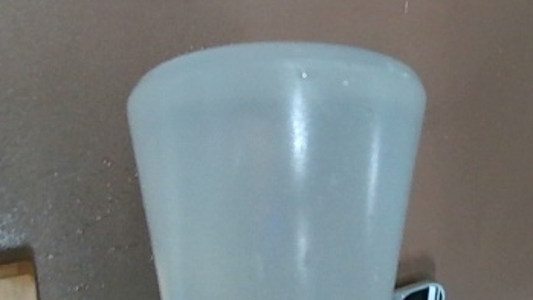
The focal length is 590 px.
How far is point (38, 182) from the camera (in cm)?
32.9
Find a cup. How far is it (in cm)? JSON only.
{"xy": [277, 149], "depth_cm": 11.1}
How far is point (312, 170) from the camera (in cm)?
11.3
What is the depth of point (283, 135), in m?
0.112
